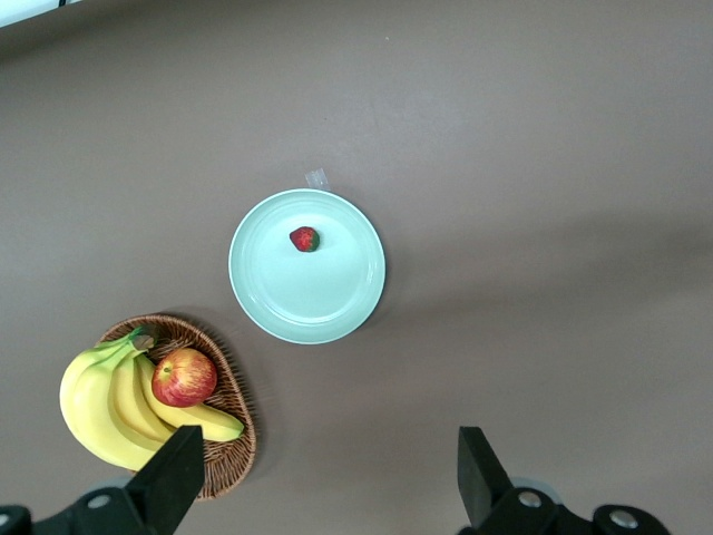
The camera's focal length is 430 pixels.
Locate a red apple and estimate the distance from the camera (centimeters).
(184, 377), 53.1 cm

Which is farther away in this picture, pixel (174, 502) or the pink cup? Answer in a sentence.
I don't see any pink cup in this image.

